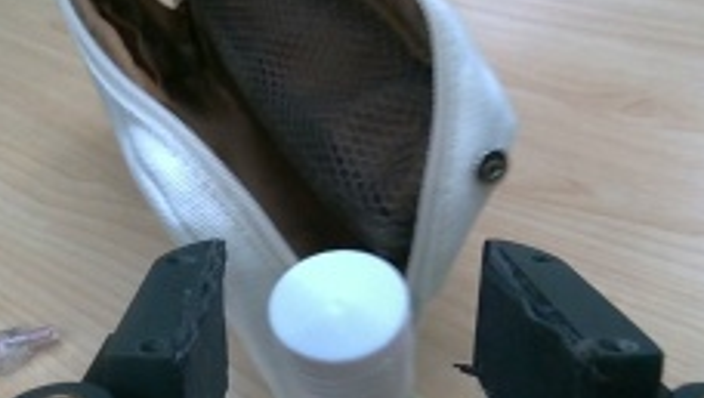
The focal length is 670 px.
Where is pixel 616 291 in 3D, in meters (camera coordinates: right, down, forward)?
(0.089, 0.032, 0.233)

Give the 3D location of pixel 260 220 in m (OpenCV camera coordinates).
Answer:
(-0.021, 0.005, 0.153)

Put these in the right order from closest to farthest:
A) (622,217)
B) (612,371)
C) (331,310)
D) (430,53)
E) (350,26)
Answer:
(612,371), (331,310), (430,53), (350,26), (622,217)

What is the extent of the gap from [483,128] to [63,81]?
286 mm

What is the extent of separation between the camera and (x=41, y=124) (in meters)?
0.345

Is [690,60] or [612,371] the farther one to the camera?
[690,60]

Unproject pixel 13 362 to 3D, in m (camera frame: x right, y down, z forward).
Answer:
(-0.125, 0.060, 0.235)

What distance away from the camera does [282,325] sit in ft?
0.393

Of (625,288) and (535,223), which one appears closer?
(625,288)

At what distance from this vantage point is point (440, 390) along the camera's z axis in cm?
21.1

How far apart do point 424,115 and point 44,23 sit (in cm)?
34.3

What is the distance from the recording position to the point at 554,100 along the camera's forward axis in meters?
0.313

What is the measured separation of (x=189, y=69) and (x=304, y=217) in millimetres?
155

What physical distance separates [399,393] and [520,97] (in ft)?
0.713

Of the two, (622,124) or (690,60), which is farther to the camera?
(690,60)

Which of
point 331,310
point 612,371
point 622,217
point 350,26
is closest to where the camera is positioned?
point 612,371

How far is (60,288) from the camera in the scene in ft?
0.851

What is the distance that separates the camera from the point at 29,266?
27.0cm

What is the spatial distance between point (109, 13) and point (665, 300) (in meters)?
0.252

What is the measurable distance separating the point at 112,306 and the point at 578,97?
221 millimetres

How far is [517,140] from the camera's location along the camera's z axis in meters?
0.296

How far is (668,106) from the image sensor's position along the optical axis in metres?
0.302

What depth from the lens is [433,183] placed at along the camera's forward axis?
168mm
